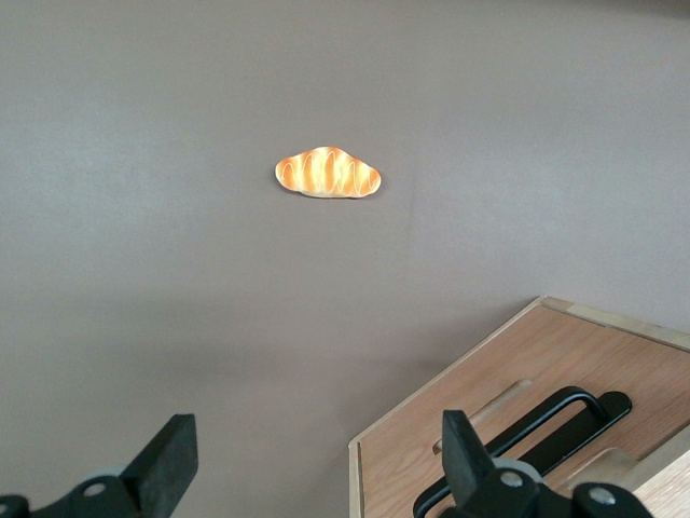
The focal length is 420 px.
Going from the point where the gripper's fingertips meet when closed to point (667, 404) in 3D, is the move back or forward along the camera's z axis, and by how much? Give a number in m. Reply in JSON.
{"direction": "forward", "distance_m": 0.126}

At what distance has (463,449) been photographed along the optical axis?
0.120 meters

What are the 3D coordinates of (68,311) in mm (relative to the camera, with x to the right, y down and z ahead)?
(-378, 62, 561)

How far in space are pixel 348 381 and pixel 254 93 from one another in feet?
1.329

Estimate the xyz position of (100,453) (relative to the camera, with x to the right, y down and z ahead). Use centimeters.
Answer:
(-34.1, 26.0, 57.3)

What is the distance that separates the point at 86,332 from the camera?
1.845 ft

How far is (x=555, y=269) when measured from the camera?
56.7 centimetres

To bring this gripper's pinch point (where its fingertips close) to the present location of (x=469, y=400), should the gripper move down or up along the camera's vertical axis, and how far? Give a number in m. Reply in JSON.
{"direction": "down", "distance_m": 0.096}

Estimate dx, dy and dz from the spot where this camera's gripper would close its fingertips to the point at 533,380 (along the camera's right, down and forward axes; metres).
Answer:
(0.195, 0.062, 0.249)

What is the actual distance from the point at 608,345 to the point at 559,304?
139 millimetres

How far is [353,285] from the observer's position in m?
0.564

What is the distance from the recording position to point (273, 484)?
57.8cm

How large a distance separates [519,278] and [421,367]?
0.590ft

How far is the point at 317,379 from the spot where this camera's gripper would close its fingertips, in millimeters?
421

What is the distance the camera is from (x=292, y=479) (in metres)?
0.578

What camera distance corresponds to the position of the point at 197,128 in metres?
0.550

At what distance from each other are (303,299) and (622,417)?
374 mm

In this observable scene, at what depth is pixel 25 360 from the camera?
1.850 ft

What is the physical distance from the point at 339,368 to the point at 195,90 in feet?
1.367

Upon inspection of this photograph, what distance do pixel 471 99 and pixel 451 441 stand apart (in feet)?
1.709

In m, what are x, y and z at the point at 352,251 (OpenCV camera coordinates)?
(0.005, -0.018, 0.562)

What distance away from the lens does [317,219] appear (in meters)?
0.559
